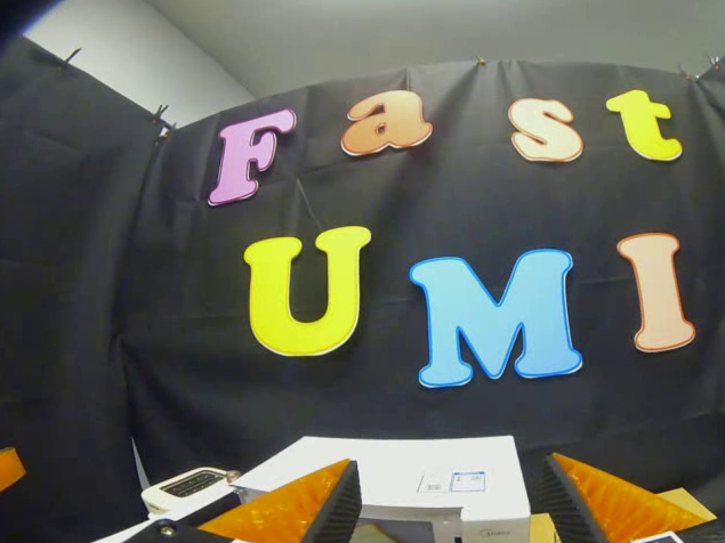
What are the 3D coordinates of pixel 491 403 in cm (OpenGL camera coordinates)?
(24.9, -29.7, -64.6)

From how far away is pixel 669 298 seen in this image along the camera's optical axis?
58.3cm

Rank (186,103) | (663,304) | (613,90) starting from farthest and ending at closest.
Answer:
1. (186,103)
2. (613,90)
3. (663,304)

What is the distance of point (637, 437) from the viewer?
1.698 ft

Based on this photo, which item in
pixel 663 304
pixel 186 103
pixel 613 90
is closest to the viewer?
pixel 663 304

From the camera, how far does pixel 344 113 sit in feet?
2.926

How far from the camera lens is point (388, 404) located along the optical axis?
2.283 ft

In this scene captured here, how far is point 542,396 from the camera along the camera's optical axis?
0.621 meters

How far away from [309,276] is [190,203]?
18.25 inches

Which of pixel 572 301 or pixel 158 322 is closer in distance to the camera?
pixel 572 301

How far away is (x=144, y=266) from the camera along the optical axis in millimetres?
902

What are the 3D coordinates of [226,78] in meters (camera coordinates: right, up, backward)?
(-0.932, 1.380, -1.882)

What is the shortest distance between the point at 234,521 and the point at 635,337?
0.796 m

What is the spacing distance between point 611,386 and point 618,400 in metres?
0.041

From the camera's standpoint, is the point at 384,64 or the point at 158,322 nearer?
the point at 158,322

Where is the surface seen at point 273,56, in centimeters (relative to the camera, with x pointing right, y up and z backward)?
(-62.9, 148.1, -181.4)

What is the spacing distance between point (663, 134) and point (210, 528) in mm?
1119

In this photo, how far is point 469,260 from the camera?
72.5cm

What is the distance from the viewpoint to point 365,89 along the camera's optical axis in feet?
2.956

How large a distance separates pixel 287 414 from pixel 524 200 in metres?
0.746

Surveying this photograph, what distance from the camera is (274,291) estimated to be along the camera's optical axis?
0.803 metres

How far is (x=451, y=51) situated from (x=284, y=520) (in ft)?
7.608

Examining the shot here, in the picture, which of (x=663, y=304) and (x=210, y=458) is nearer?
(x=663, y=304)
